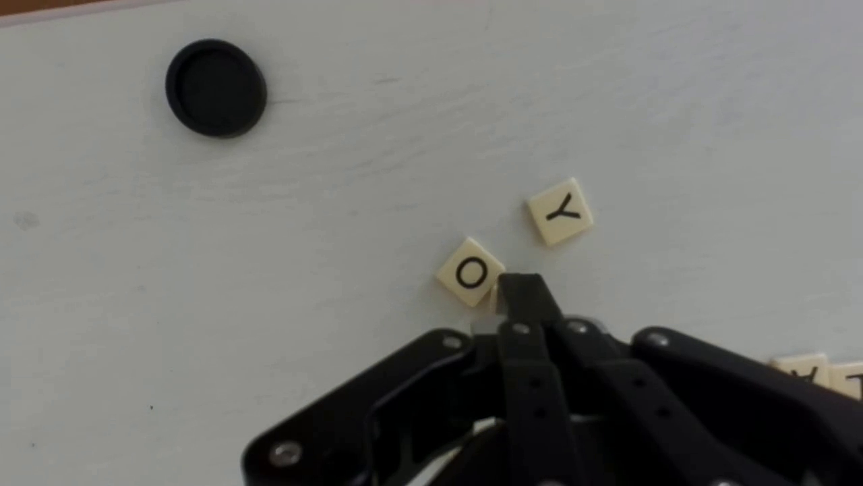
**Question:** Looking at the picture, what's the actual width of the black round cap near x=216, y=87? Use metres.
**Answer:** 0.033 m

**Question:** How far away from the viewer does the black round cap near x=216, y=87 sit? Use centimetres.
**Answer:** 16.8 cm

